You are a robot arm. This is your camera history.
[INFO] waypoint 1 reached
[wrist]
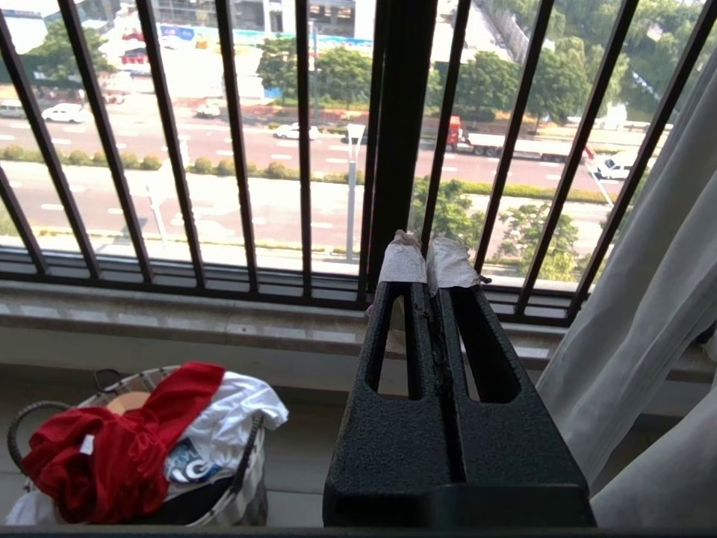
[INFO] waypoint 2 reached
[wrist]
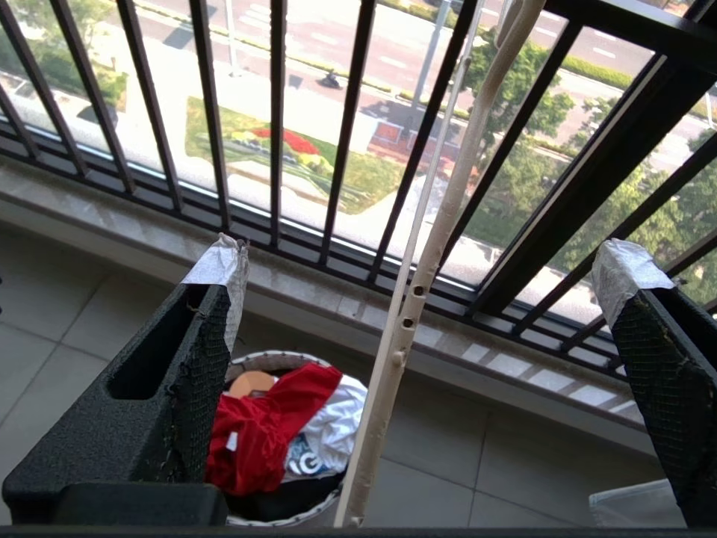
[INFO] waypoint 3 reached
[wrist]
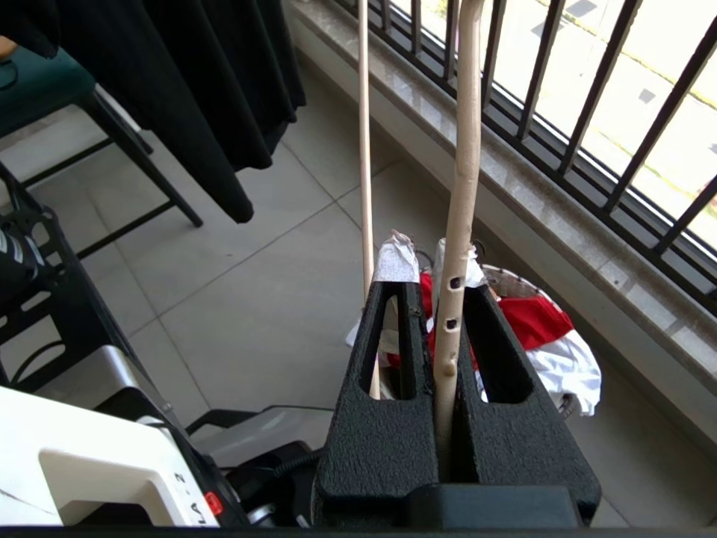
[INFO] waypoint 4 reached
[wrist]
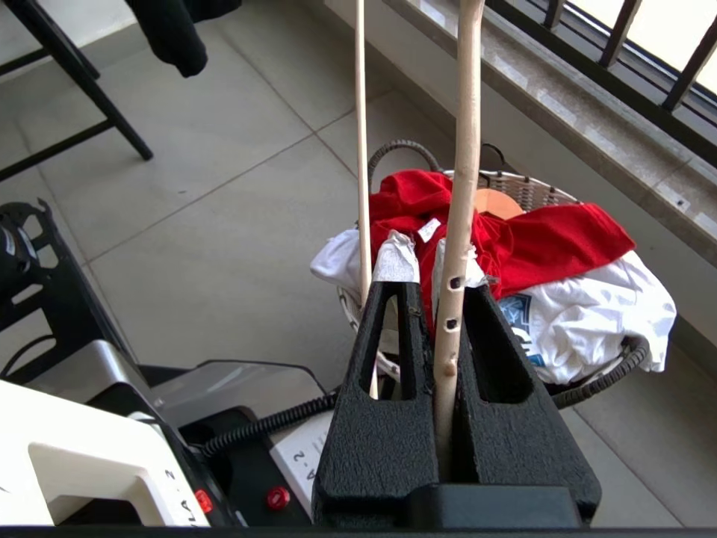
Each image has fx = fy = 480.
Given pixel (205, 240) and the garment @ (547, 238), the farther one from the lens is pixel (205, 240).
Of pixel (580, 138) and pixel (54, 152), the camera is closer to pixel (580, 138).
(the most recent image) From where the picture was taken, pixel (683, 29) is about 68.2 centimeters away.
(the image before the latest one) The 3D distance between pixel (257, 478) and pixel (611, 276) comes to 79.4 centimeters.
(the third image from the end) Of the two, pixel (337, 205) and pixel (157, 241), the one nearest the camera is pixel (337, 205).
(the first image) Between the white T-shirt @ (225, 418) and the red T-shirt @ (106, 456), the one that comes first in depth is the red T-shirt.
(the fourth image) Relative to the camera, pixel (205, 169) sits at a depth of 120.9 centimeters.
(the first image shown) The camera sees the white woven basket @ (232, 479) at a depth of 82.9 centimeters.
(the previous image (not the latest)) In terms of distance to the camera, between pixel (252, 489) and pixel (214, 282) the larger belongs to pixel (214, 282).
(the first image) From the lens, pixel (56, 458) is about 74.8 centimeters away.
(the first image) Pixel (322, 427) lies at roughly 125.6 centimeters from the camera.
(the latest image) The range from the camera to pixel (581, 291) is 56.8 centimeters.
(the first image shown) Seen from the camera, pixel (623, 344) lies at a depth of 51.8 centimeters.
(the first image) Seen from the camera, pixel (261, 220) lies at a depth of 109.2 centimeters.
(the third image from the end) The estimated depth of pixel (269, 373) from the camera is 107.3 centimeters.
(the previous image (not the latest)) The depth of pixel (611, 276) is 94.8 centimeters.
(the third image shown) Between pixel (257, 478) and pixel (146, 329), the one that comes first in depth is pixel (257, 478).
